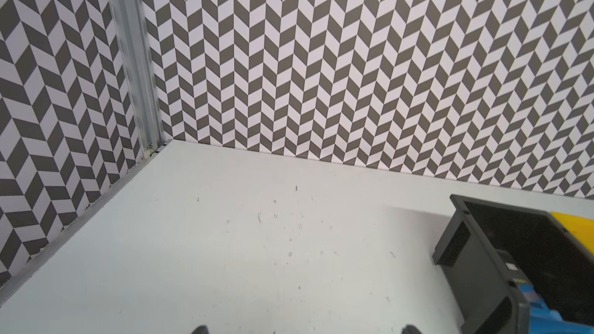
The straight-line distance between the gripper tips and the yellow bin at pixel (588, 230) is forty-one centimetres.
